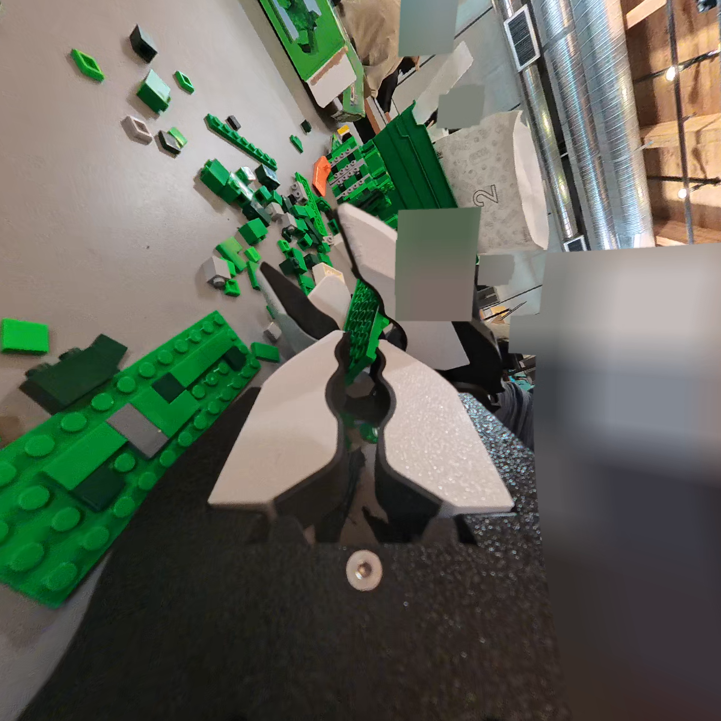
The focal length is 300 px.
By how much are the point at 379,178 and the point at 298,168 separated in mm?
109

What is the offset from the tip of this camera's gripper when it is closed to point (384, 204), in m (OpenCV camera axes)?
(0.032, -0.197, 0.255)

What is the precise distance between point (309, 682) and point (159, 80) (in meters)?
0.233

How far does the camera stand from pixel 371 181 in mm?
351

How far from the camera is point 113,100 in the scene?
13.2 cm

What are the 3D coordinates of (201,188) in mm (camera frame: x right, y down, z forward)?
(-85, -91, 161)

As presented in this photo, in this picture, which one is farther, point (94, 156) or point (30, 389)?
point (94, 156)

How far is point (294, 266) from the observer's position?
197 millimetres

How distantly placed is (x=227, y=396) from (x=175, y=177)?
0.372 ft

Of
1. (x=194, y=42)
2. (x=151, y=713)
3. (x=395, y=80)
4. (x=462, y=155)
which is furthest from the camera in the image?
(x=395, y=80)

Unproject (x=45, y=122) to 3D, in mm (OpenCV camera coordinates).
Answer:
(-108, -81, 103)

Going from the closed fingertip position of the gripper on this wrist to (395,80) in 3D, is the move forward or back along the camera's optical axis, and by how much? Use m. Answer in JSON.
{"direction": "forward", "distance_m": 1.848}

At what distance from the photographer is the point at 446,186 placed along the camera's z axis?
0.509 meters

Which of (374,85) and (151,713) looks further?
(374,85)

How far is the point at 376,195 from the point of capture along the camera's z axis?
0.392 metres

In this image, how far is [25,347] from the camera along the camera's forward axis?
0.075 m

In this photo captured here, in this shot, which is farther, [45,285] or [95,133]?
[95,133]

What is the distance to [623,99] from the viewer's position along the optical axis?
11.425ft

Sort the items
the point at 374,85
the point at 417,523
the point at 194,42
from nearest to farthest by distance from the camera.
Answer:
the point at 417,523 < the point at 194,42 < the point at 374,85

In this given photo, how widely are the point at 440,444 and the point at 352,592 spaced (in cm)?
3.9

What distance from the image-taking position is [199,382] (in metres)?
0.114

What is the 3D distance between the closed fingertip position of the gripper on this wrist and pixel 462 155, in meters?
0.471

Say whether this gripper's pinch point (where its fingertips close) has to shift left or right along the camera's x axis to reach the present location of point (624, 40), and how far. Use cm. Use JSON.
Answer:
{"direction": "right", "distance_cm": 282.8}

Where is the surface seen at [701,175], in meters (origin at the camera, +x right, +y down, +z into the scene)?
(3.785, -2.050, 3.360)

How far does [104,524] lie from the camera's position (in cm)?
7.5

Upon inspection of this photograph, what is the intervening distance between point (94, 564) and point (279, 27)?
0.596 meters

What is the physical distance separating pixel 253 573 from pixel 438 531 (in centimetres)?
3.4
